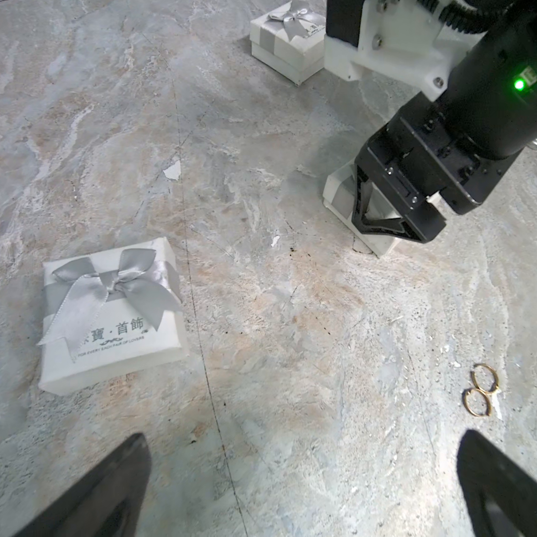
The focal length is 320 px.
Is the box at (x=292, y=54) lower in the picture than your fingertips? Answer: No
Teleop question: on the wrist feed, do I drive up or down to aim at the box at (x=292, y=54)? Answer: Up
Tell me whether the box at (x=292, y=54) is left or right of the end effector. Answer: Left
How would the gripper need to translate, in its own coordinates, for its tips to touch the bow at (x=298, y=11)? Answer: Left: 0.6 centimeters, up: 16.3 centimeters, forward: 37.2 centimeters
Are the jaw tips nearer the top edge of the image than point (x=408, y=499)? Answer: Yes
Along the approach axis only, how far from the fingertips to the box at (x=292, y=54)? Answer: 33.4 centimeters
